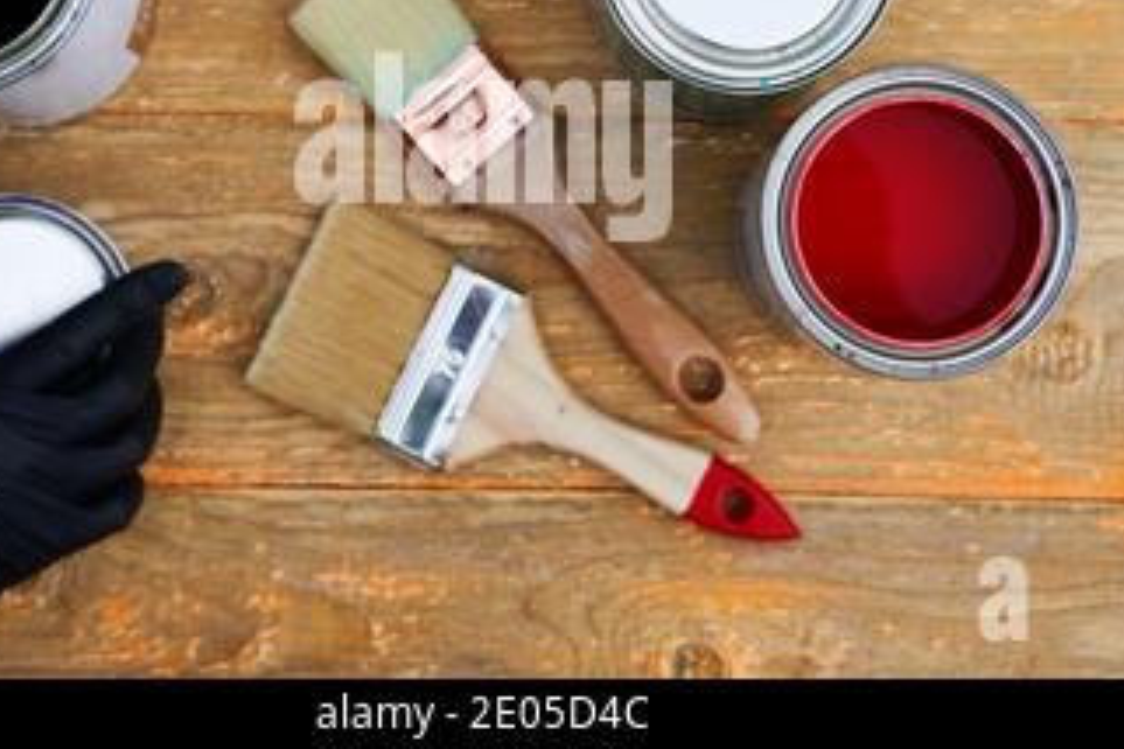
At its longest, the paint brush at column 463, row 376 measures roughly 21.1 centimeters.
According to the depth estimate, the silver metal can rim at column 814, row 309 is 86.4 centimeters from the camera.
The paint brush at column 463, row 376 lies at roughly 94.7 centimeters from the camera.
